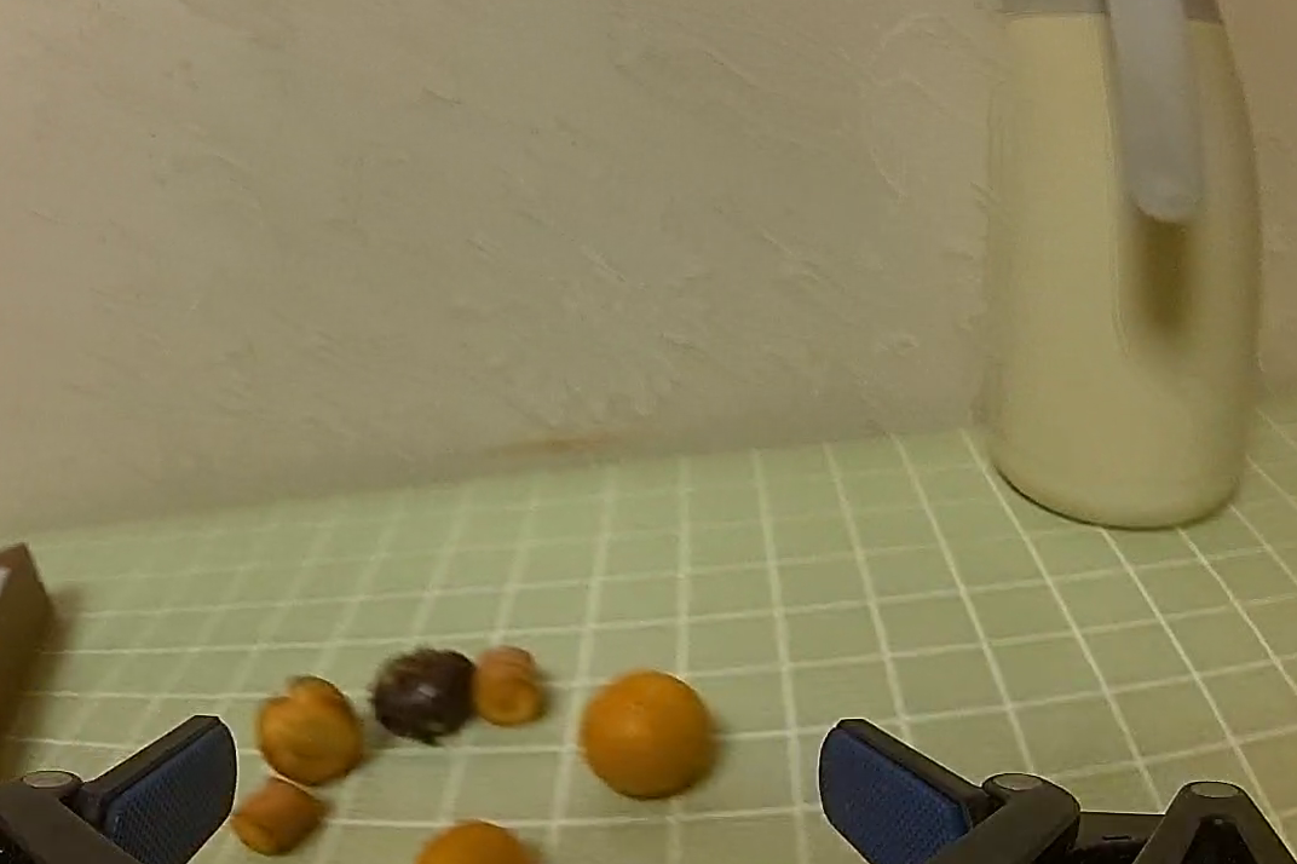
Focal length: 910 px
- which one is shorter in length in real life, the cream thermos jug or the small orange seen at (647, 723)?
- The small orange
- is the dark round fruit seen at (425, 690) less than 8cm across
(yes/no)
- Yes
- in this photo, which way does the small orange seen at (647, 723) have to slide to end up at the cream thermos jug: right or left?
- Right
- which way does the dark round fruit seen at (425, 690) need to move to get to the small orange seen at (647, 723)? left or right?
- Right
